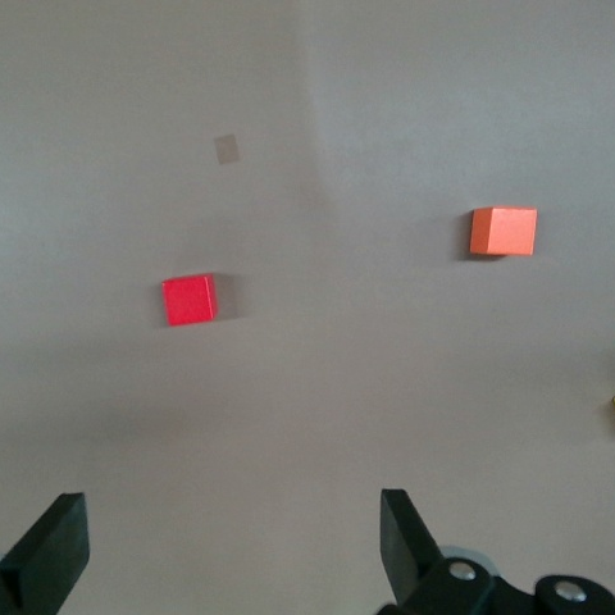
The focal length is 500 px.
> What's the lateral misalignment of the red block at pixel column 190, row 301 relative to the jaws, in centimetres? Round it. Answer in JSON. Use signs: + is right.
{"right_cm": -7}
> Tell me how much farther the gripper must advance to line up with the red block at pixel column 190, row 301. (Unit: centimetres) Round it. Answer in JSON.
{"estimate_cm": 38}
